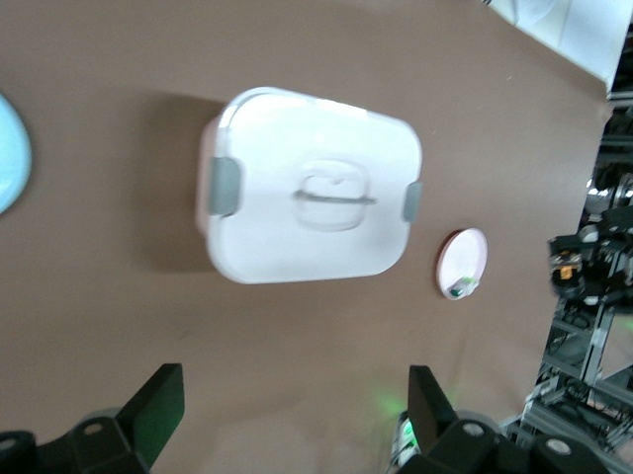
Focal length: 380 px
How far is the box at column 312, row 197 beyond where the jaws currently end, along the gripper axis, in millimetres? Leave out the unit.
348
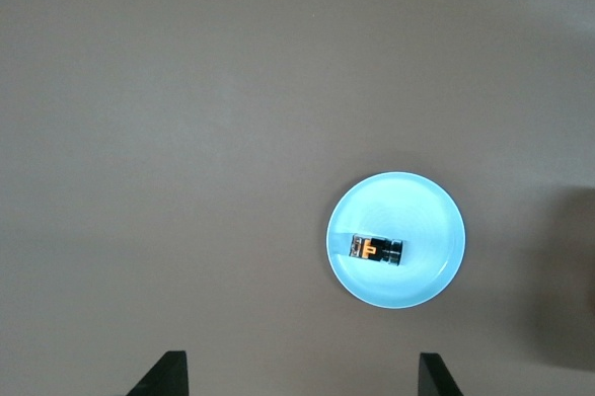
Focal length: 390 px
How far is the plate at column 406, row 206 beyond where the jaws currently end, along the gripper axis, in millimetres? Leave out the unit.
381
